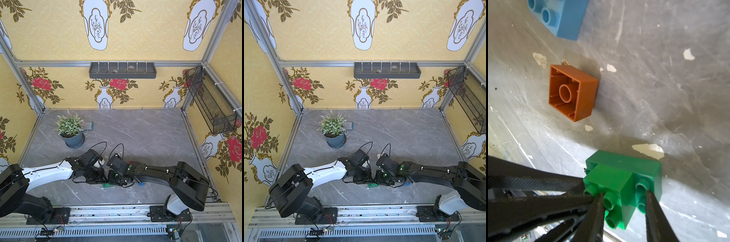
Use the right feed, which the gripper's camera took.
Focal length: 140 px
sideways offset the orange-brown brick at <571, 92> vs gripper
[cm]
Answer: 3.7 cm left
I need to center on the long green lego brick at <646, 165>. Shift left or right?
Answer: right
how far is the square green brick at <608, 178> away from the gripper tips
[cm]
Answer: 1.9 cm
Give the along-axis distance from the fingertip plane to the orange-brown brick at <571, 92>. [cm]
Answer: 3.4 cm
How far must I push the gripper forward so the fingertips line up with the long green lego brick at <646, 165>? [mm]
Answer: 9 mm
